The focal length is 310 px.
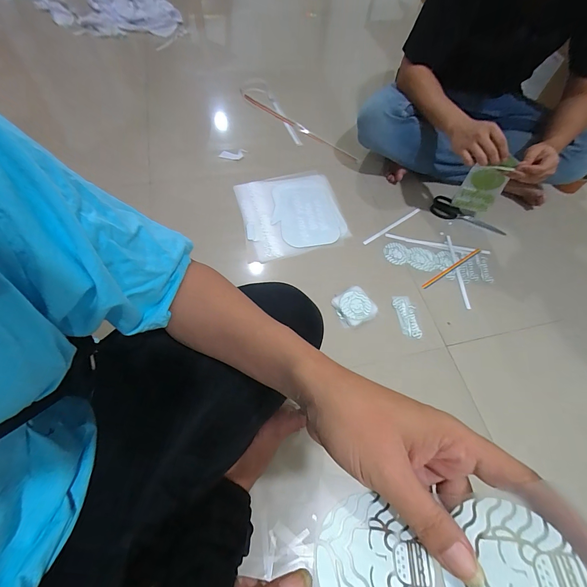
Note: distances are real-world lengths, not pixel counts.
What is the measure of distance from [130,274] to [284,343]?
155mm

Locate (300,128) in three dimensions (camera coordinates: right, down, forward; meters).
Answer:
(0.020, -0.512, 0.956)

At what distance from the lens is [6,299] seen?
19.7 cm

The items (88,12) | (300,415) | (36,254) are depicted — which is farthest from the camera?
(88,12)

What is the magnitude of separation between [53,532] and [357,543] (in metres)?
0.290

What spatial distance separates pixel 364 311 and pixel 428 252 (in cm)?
26.2

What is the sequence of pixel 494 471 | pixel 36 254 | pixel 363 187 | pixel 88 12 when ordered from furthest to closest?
pixel 88 12, pixel 363 187, pixel 36 254, pixel 494 471

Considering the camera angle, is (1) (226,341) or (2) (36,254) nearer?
(2) (36,254)

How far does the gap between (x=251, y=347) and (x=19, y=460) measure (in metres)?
0.232

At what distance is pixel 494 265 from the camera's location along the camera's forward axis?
790mm

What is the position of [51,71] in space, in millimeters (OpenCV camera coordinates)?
(-893, -822, 1139)

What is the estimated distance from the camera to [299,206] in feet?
2.672

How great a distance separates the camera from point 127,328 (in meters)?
0.323

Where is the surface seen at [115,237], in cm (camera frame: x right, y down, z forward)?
(-15.1, -4.7, 26.1)

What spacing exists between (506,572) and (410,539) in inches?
1.93

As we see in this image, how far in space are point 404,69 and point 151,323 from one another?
88.7 centimetres

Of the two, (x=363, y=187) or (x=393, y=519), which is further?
(x=363, y=187)

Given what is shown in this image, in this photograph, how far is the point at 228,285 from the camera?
348 millimetres

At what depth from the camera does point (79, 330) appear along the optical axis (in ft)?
0.901

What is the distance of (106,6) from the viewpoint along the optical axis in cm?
106.6

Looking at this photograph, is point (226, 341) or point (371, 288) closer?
point (226, 341)

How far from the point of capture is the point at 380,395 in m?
0.210

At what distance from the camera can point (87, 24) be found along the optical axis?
3.429ft
